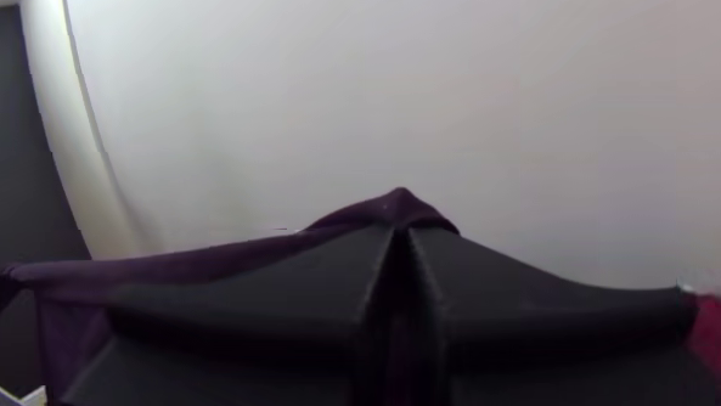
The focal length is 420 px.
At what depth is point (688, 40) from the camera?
0.402 m

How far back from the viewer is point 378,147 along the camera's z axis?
0.698 m

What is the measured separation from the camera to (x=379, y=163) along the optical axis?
2.334 feet

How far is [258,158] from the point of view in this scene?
2.735 ft

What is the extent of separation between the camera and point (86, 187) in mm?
1310

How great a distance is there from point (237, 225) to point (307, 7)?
537 millimetres

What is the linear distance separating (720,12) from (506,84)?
343mm

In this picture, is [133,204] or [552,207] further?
[133,204]

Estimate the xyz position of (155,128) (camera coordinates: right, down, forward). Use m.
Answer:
(-0.525, -0.166, 0.960)

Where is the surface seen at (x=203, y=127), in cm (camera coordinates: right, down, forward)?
(-35.0, -15.5, 87.1)

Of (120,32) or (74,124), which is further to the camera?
(74,124)

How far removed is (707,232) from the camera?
501 mm

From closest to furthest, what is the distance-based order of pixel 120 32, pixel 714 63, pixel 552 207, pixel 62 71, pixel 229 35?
pixel 714 63
pixel 552 207
pixel 229 35
pixel 120 32
pixel 62 71

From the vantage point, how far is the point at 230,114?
81.9 centimetres

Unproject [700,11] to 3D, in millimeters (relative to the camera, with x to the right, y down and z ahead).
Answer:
(454, -233, 374)

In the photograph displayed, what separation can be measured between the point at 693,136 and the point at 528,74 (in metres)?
0.273

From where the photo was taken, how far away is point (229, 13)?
28.00 inches

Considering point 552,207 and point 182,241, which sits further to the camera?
point 182,241

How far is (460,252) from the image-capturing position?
0.233 ft

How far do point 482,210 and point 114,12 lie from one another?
0.996 metres

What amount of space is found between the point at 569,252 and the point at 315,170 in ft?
1.562

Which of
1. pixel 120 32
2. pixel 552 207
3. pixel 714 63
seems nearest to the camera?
pixel 714 63

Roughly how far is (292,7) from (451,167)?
379mm
